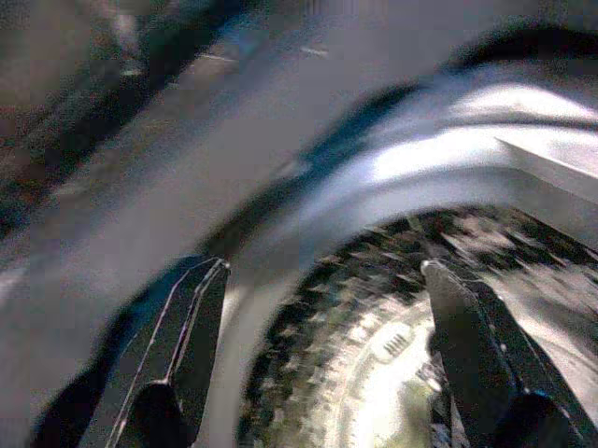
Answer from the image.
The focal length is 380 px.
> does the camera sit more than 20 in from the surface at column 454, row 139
nope
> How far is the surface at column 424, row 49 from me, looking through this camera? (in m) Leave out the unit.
0.218
